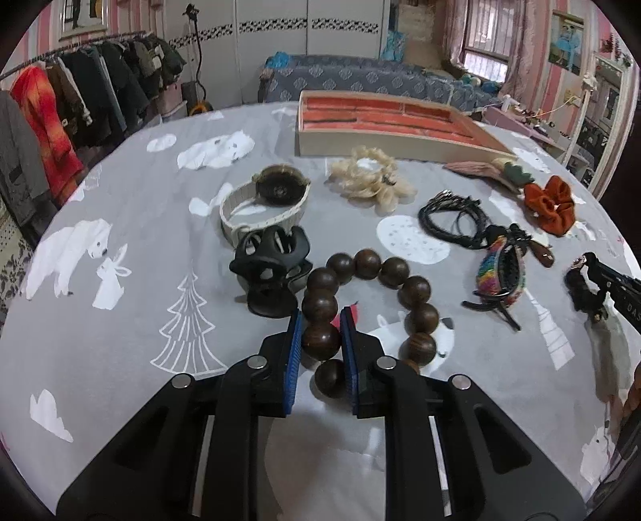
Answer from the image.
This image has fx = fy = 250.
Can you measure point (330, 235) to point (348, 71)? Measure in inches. roughly 60.6 in
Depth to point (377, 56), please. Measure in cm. roughly 257.9 cm
